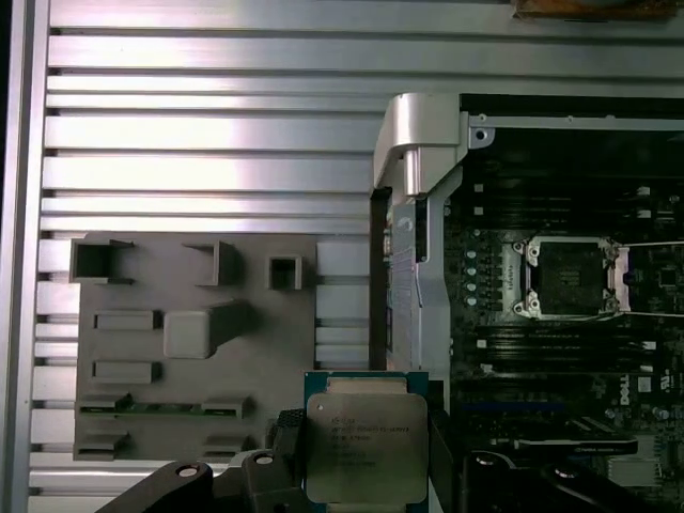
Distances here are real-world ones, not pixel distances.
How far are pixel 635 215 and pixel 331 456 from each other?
364 mm

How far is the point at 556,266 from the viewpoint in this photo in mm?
379

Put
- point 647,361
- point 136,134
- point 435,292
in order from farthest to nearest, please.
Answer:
point 136,134 → point 647,361 → point 435,292

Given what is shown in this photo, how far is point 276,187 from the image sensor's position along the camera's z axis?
40.6cm

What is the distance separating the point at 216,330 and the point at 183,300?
138 millimetres

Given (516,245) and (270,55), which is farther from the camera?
(270,55)

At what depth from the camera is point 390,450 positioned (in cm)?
14.7

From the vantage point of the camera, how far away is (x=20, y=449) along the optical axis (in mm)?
391

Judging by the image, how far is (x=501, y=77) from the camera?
411 mm

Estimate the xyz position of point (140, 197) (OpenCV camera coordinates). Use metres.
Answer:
(-0.191, -0.061, 0.405)

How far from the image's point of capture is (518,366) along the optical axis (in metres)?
0.374

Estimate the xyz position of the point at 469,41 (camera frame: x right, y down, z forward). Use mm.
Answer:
(127, -215, 412)

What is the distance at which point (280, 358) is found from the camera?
1.283 ft

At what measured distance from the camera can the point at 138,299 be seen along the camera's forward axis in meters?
0.392

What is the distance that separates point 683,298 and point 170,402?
47.8 centimetres

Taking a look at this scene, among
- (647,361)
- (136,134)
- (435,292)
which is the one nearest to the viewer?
(435,292)

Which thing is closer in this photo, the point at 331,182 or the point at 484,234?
the point at 484,234

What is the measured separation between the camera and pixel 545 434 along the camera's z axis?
314mm

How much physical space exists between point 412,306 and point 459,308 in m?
0.141

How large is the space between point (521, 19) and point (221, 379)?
450 mm

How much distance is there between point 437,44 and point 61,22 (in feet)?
1.212

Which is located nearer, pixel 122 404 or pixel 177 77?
pixel 122 404

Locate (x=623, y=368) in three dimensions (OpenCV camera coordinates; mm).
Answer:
(251, 95, 371)
